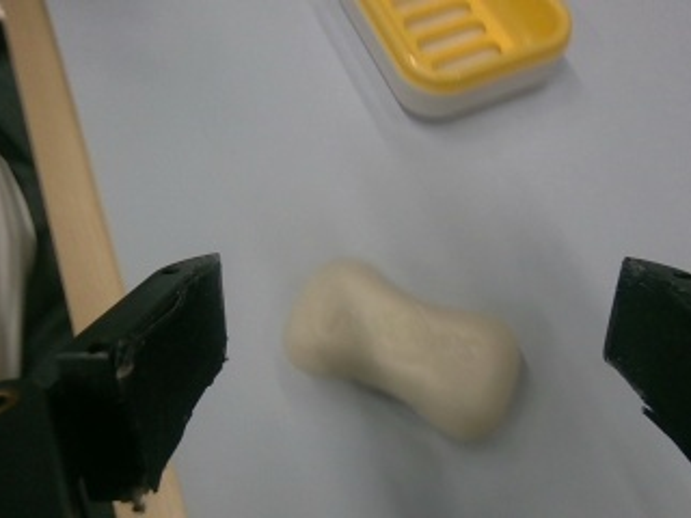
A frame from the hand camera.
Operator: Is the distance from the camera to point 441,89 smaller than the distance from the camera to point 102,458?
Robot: Nope
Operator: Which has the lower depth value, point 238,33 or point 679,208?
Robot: Point 679,208
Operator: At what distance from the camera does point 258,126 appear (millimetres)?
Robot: 252 mm
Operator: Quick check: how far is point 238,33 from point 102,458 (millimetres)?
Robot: 266 mm
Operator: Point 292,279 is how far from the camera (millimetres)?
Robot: 220 mm
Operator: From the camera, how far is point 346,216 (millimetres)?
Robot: 231 mm
